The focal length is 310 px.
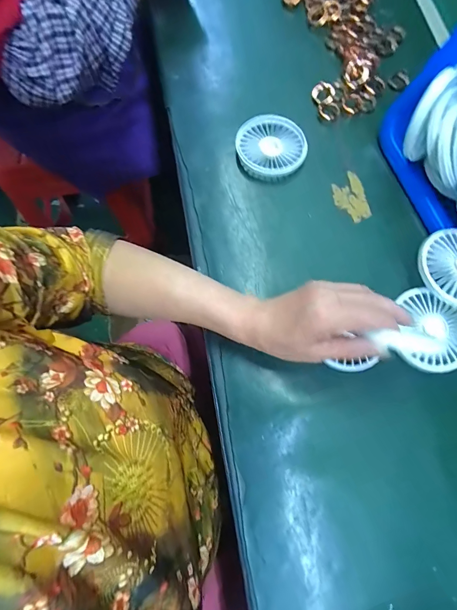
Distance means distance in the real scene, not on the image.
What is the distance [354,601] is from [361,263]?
13.03 inches

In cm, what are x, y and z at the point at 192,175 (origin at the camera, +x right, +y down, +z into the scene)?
(-4.6, -16.5, 39.8)

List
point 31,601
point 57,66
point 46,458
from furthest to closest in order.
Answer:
point 57,66 → point 46,458 → point 31,601

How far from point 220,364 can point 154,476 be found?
0.426ft

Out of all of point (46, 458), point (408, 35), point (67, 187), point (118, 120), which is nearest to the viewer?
point (46, 458)

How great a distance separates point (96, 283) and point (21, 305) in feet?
0.277

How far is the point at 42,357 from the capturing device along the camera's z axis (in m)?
0.195

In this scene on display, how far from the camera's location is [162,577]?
20.0 centimetres

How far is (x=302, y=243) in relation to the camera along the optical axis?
38.1 centimetres

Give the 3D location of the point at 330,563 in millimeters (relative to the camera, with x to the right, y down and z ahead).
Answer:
(95, 238, 287)

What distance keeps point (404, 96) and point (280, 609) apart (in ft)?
1.798

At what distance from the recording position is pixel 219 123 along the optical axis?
0.415 meters

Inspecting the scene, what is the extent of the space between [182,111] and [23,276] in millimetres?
332

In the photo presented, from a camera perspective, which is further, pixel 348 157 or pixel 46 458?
pixel 348 157

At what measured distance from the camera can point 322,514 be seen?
0.979 feet

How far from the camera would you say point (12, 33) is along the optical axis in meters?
0.355

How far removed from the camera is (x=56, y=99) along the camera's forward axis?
0.411 meters

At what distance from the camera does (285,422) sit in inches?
12.57

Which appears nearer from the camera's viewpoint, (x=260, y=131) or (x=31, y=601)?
(x=31, y=601)

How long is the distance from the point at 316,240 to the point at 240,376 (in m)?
0.188

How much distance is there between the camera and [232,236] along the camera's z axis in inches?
14.88

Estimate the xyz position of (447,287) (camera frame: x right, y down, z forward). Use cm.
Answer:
(23.0, -1.9, 32.7)

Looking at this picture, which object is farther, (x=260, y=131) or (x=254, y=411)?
(x=260, y=131)
